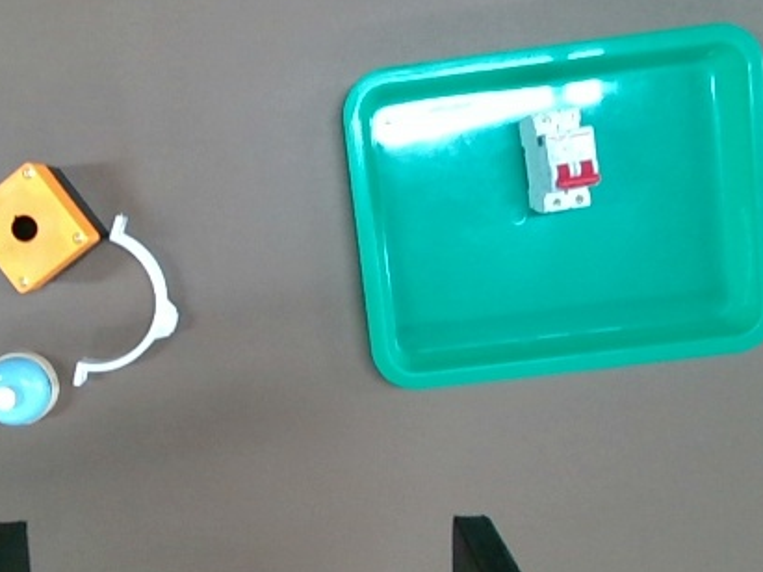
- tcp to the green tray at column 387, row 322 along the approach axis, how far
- The axial distance from the jaws to the green tray at column 387, row 322 is 43.0 cm.
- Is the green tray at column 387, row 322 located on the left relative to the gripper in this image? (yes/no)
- no
